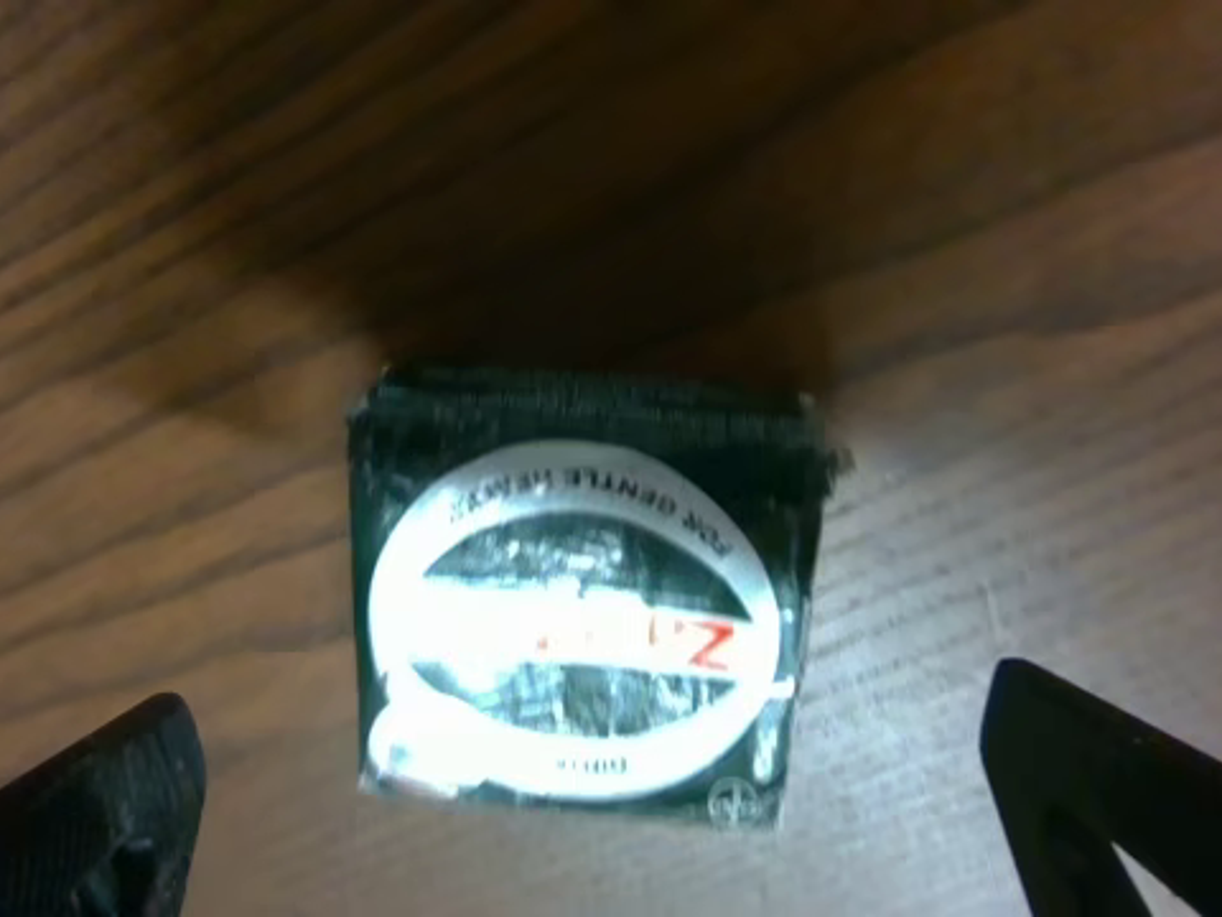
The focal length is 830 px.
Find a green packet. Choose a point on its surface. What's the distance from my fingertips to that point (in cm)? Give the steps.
Where the fingertips would meet: at (571, 758), depth ≈ 9.5 cm
Green packet: at (589, 508), depth ≈ 10.7 cm
Forward = object depth - fingertip depth = 10.7 - 9.5 = 1.2 cm
Right of the fingertips ≈ 0.2 cm
Down from the fingertips ≈ -2.8 cm
Distance = √(forward² + right² + down²) = √(1.2² + 0.2² + (-2.8)²) = 3.1 cm
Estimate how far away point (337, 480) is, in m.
0.14
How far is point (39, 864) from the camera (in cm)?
6.9
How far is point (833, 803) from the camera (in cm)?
14.5
